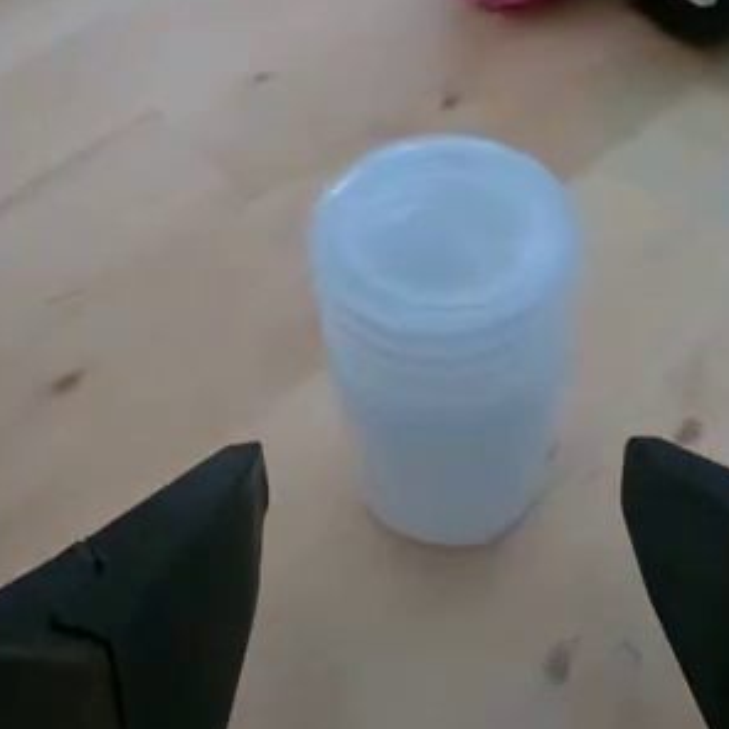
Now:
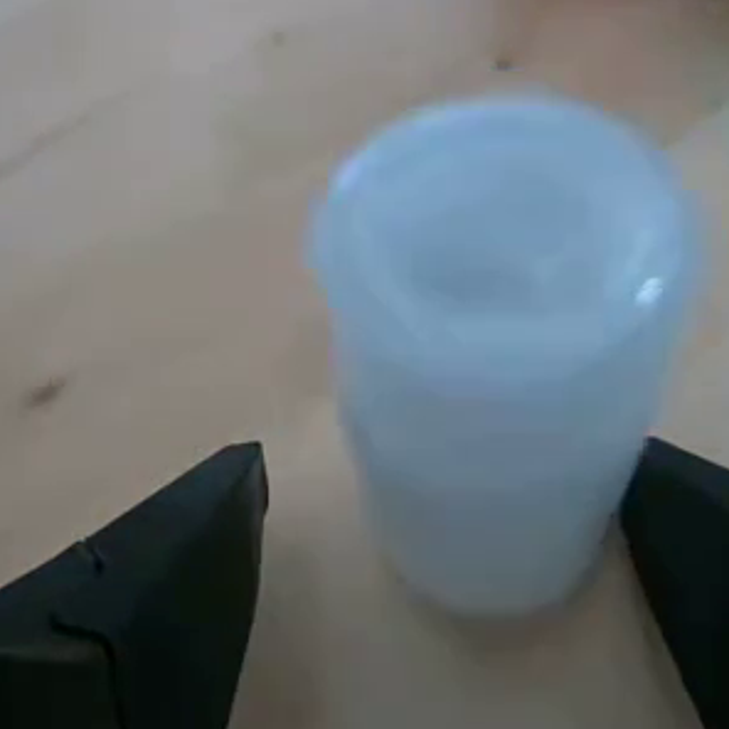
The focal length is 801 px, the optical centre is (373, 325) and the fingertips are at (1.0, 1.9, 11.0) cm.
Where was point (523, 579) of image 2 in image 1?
[474, 511]
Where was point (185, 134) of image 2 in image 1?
[178, 165]
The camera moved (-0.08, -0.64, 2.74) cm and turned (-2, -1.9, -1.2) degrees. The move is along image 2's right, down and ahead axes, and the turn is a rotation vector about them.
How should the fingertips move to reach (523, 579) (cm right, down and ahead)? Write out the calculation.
In image 1: (474, 511)
Lens distortion: small
With the camera's turn undone = (474, 511) rotated by (2, 1.9, 1.2) degrees = (497, 485)
Shift in y = 485 - 579 = -94 px
Pixels from centre = 485 - 325 = 160 px
Depth = (focal length * move down - pixels from centre * move ahead) / shift = (801 * (-0.64) - 160 * 2.74) / (-94) = (-512.64 - 438.4) / (-94) = -951.04 / (-94) = 10.1 cm
Right of the camera = (x - centre x) * depth / focal length = (523 - 373) * 10.1 / 801 = 1.9 cm
Down from the camera = (y - centre y) * depth / focal length = (579 - 325) * 10.1 / 801 = 3.2 cm
Offset = (right, down, depth) - fingertips = (1.9, 3.2, 10.1) - (1.0, 1.9, 11.0) = (0.9, 1.3, -0.9) cm
Would the fingertips close on that exact spot? yes
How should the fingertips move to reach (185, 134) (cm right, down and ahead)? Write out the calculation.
In image 1: (178, 165)
Lens distortion: small
With the camera's turn undone = (178, 165) rotated by (2, 1.9, 1.2) degrees = (208, 133)
Shift in x = 208 - 185 = 23 px
Pixels from centre = 208 - 373 = -165 px
Depth = (focal length * move right - pixels from centre * move ahead) / shift = (801 * (-0.08) - (-165) * 2.74) / 23 = (-64.08 - (-452.1)) / 23 = 388.02 / 23 = 16.9 cm
Right of the camera = (x - centre x) * depth / focal length = (185 - 373) * 16.9 / 801 = -4.0 cm
Down from the camera = (y - centre y) * depth / focal length = (134 - 325) * 16.9 / 801 = -4.0 cm
Offset = (right, down, depth) - fingertips = (-4.0, -4.0, 16.9) - (1.0, 1.9, 11.0) = (-5.0, -5.9, 5.9) cm
Would the fingertips close on that exact spot? no
